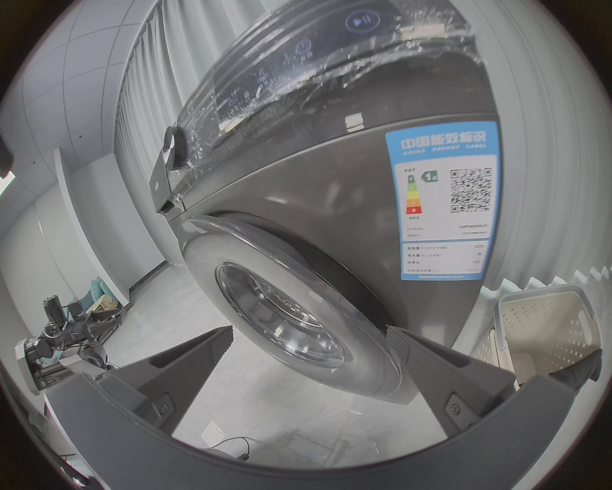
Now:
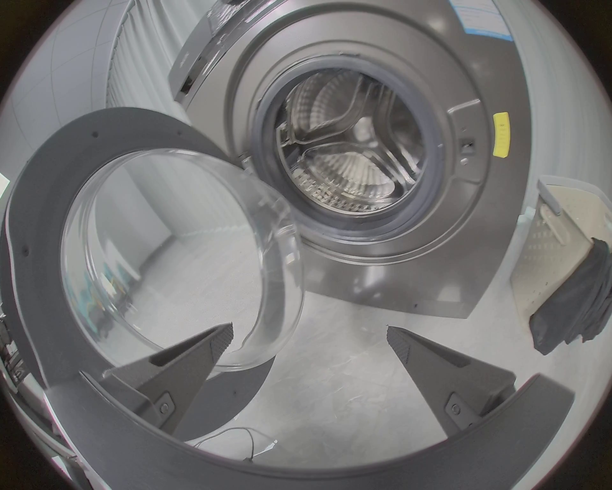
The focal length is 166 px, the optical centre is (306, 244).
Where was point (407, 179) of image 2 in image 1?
hidden
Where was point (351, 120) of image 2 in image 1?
hidden
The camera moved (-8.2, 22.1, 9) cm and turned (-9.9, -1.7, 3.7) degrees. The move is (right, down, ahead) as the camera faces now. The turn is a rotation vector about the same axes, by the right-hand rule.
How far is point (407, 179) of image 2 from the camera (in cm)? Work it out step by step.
In image 1: hidden, so can't triangulate
Depth ~ 44.7 cm
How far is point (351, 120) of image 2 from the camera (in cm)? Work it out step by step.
In image 1: hidden, so can't triangulate
Depth ~ 40.6 cm
